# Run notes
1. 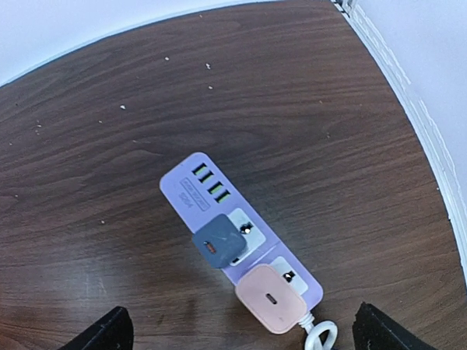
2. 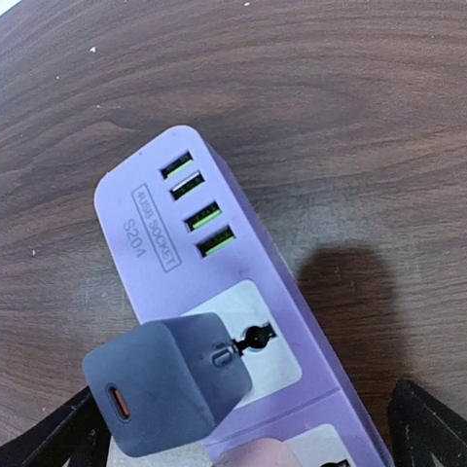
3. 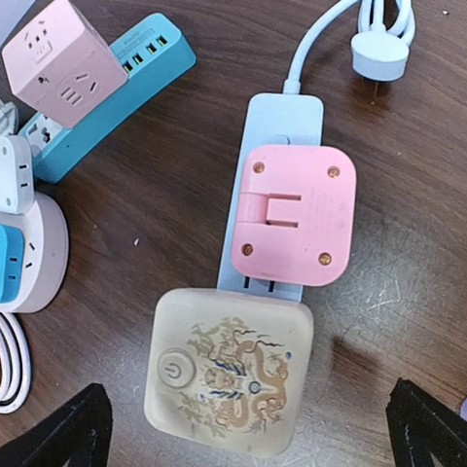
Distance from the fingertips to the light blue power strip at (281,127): 14 centimeters.
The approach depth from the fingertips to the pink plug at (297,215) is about 8 centimeters.
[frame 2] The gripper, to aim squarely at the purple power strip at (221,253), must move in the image up.
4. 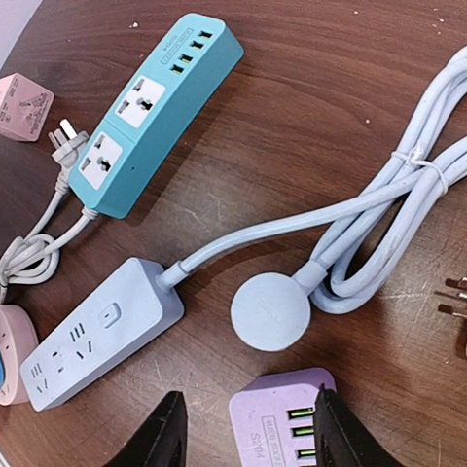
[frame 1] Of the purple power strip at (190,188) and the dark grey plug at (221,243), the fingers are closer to the dark grey plug.
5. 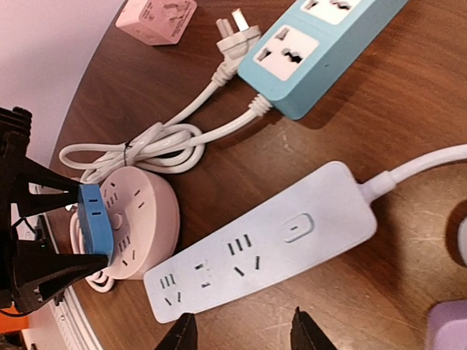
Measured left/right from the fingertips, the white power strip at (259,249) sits 1 centimeter right.
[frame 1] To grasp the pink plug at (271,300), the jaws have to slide right.
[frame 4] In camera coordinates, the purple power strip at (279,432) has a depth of 14 centimeters.
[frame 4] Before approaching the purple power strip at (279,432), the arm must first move 1 centimeter right and 5 centimeters down.
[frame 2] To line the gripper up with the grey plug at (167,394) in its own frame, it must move 3 centimeters up.
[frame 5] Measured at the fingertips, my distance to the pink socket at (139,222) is 14 centimeters.
